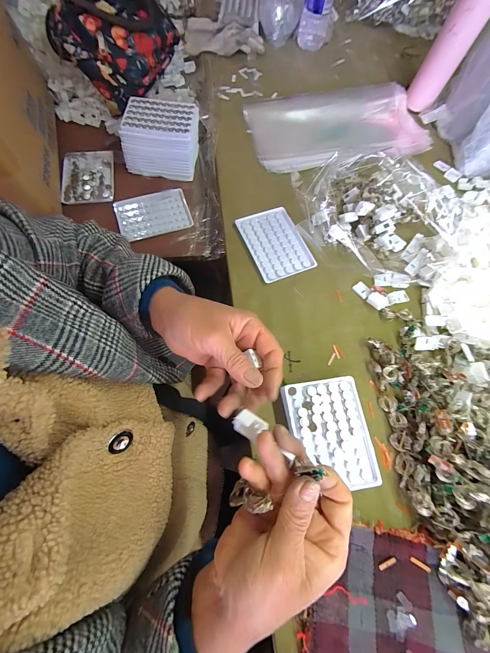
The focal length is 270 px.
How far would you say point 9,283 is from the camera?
19.5 centimetres

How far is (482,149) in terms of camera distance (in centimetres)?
49.5

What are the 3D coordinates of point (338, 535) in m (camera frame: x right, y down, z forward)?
(0.065, 0.144, 0.190)

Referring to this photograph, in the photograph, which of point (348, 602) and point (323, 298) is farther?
point (323, 298)

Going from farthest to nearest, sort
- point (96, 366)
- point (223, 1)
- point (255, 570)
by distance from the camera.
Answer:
point (223, 1), point (96, 366), point (255, 570)

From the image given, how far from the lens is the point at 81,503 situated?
21.7 cm

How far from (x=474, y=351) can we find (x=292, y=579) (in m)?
0.396

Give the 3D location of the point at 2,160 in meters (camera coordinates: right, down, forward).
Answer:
(-0.320, -0.220, 0.361)

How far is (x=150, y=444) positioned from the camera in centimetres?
26.0

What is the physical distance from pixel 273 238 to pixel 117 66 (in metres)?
0.454

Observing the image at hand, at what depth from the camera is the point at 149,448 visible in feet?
0.853

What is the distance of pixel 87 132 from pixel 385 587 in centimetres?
91.7

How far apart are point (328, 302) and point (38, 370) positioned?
1.220 ft

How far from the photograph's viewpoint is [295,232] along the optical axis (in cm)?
46.8

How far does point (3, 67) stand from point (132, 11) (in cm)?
30.0

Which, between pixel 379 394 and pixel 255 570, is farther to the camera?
pixel 379 394

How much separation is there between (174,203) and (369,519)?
1.911 feet

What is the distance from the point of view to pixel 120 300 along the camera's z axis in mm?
287

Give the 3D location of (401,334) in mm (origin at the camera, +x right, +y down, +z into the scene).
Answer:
(240, 12, 422)

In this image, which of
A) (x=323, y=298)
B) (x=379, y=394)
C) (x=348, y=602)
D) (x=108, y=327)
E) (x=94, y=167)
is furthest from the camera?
(x=94, y=167)

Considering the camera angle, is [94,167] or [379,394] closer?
[379,394]

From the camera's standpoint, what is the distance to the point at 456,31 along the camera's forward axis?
1.601 ft

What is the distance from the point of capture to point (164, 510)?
0.871 feet
